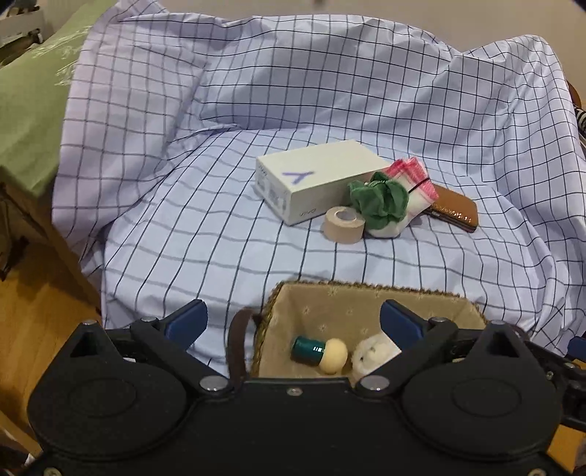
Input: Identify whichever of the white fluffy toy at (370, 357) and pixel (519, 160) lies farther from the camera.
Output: Pixel (519, 160).
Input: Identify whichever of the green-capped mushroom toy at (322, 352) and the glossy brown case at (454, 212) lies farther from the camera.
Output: The glossy brown case.
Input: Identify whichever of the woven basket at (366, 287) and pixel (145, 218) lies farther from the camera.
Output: Pixel (145, 218).
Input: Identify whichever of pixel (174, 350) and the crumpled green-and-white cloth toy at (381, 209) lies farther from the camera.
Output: The crumpled green-and-white cloth toy at (381, 209).
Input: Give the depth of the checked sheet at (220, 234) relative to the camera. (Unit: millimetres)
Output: 322mm.
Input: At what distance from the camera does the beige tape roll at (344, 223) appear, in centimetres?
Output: 31.4cm.
